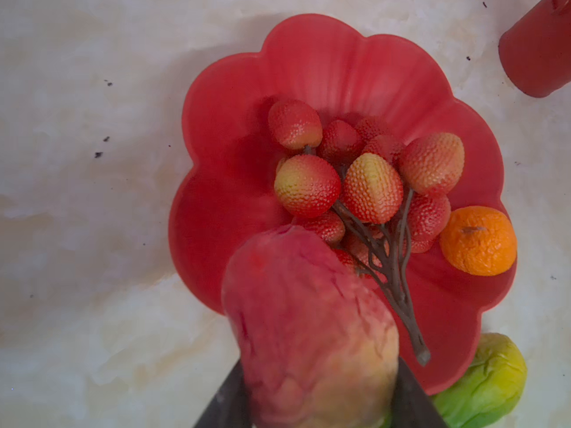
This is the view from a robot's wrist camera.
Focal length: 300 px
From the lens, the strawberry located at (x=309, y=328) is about 78 mm away.
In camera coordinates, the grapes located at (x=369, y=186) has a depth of 165 mm.
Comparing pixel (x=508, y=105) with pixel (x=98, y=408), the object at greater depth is pixel (x=508, y=105).
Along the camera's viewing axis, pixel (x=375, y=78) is 241 mm out.
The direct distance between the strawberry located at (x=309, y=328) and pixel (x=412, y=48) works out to 240 mm.
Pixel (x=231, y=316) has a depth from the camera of 90 mm.
